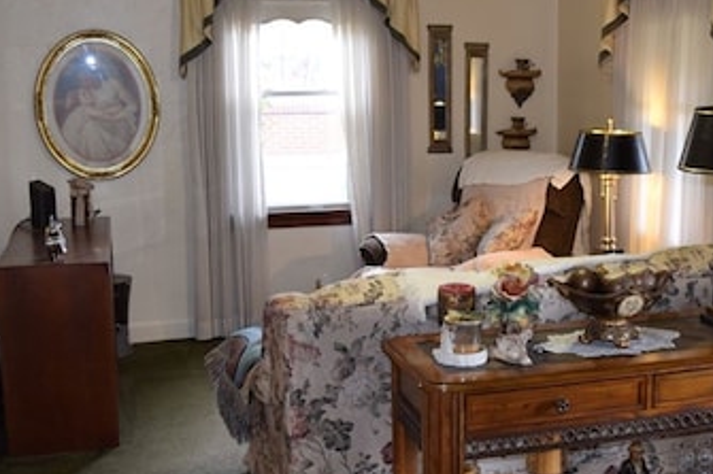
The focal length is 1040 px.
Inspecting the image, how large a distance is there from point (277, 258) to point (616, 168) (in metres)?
2.39

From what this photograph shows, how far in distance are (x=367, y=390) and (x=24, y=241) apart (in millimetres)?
2317

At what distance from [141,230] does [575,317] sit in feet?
11.0

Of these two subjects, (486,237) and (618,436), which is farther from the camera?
(486,237)

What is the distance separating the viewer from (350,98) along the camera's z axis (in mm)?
6058

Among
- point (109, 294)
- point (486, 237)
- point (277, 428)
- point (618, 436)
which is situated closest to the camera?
point (618, 436)

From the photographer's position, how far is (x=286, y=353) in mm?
3182

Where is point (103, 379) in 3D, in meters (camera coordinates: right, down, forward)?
(-1.03, 0.59, 4.39)

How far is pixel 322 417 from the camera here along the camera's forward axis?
323 centimetres

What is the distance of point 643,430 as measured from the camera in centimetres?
291

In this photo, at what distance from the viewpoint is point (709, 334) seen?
10.1ft

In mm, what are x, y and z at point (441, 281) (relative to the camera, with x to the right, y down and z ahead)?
(269, 141, 3266)

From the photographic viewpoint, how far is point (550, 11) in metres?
6.36

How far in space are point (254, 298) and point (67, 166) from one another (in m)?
1.26

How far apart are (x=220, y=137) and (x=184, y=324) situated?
3.70 feet

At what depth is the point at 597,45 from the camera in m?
5.80

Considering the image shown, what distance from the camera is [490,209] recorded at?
18.4 feet

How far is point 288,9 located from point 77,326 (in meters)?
2.49

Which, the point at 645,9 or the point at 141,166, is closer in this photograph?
the point at 645,9

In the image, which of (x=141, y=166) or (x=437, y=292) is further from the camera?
(x=141, y=166)

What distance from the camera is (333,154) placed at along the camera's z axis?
6.30 metres

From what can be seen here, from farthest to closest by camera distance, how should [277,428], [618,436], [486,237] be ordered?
[486,237] > [277,428] > [618,436]

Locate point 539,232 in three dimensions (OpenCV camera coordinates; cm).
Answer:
(94, -2, 530)
